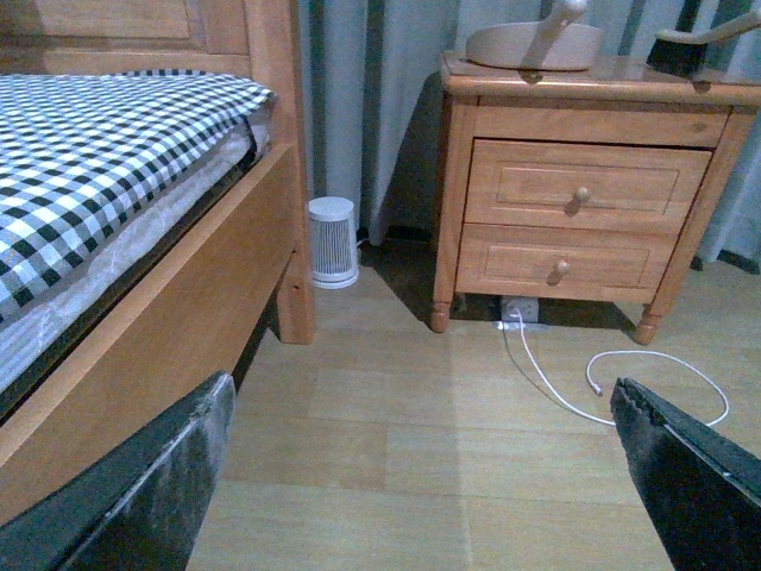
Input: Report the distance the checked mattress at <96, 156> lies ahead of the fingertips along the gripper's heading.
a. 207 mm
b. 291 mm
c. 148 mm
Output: b.
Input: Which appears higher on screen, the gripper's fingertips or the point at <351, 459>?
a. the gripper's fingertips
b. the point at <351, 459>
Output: a.
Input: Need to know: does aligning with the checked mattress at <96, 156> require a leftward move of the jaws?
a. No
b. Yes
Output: b.
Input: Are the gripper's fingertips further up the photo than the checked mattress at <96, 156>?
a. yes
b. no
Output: b.
